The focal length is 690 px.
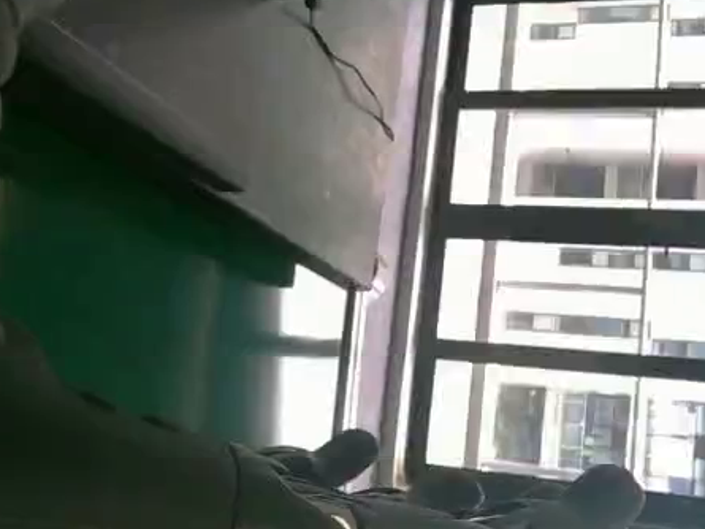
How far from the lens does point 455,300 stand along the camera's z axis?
2970mm

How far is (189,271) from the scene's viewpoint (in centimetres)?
56.9

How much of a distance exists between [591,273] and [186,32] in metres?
2.58

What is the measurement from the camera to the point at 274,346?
0.71 m

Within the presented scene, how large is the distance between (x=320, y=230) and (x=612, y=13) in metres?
2.85

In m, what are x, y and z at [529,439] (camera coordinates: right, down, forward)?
(0.730, 0.721, 2.712)

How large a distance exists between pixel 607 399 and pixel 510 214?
2.942 feet

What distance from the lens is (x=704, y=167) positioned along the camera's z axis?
105.76 inches

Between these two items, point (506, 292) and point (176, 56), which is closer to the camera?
point (176, 56)

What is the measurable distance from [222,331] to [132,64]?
269 mm

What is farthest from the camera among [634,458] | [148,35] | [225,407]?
[634,458]

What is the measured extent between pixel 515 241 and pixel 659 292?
64.7 centimetres

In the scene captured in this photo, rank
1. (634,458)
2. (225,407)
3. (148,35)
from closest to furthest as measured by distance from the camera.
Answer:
1. (148,35)
2. (225,407)
3. (634,458)

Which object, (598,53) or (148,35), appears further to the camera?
(598,53)

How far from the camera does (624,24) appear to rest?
2991 millimetres

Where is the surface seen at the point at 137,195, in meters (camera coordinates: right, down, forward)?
(-0.146, -0.047, 0.506)

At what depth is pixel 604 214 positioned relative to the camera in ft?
9.15

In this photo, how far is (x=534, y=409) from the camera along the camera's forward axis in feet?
8.98

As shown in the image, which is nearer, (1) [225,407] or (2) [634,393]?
(1) [225,407]

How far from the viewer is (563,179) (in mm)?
2931

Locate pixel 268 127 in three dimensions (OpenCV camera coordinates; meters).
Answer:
(-0.064, -0.108, 0.572)

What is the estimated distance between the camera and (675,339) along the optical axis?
257.1 cm

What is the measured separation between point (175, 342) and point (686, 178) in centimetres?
266.7
